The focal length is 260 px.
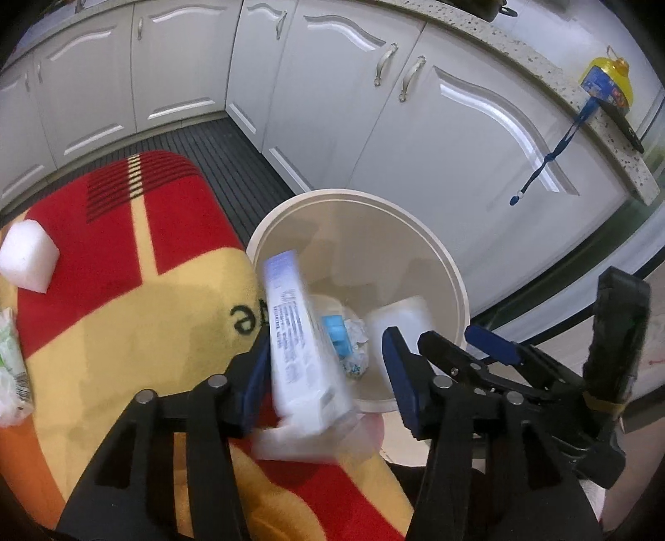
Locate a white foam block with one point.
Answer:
(399, 321)

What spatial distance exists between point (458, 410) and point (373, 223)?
1.038 ft

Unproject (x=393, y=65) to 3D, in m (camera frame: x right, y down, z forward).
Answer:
(0.128, -0.406, 0.370)

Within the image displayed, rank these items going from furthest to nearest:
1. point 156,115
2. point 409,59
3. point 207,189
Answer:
point 156,115 > point 409,59 > point 207,189

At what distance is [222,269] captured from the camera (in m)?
0.148

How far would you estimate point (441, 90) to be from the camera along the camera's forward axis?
333mm

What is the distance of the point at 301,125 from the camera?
667 millimetres

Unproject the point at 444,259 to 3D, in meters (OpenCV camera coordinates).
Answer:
(0.157, -0.018, 0.322)

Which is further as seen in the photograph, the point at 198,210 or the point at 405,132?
the point at 405,132

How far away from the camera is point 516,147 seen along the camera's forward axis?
282mm

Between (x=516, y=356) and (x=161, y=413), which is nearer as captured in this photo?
(x=161, y=413)

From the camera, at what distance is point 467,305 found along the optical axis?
0.285 m

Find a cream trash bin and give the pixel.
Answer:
(416, 225)

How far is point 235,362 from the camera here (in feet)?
0.295

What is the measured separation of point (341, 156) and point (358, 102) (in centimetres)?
15.6

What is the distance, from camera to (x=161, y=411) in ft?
0.206

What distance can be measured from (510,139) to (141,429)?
1.591 ft

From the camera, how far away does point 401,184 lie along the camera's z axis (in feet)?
1.647

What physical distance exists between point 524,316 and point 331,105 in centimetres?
62.8
